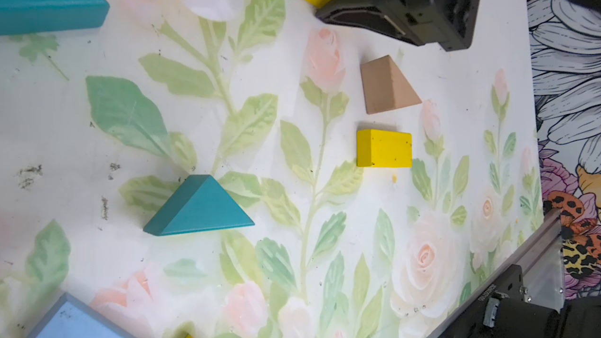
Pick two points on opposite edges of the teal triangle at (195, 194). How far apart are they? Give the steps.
Physical size ≈ 3.2 cm
Edge pixels: (193, 174), (199, 231)
Size in pixels = √((199 - 193)² + (231 - 174)²) = 57 px
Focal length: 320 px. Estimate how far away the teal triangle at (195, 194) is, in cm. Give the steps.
Distance = focal length · physical size / size in pixels = 320 · 3.2 / 57 = 18.0 cm
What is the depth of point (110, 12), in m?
0.172
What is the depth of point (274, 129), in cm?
23.2
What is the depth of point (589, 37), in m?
0.497
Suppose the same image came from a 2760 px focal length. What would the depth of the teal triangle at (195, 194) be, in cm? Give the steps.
Distance = focal length · physical size / size in pixels = 2760 · 3.2 / 57 = 154.9 cm
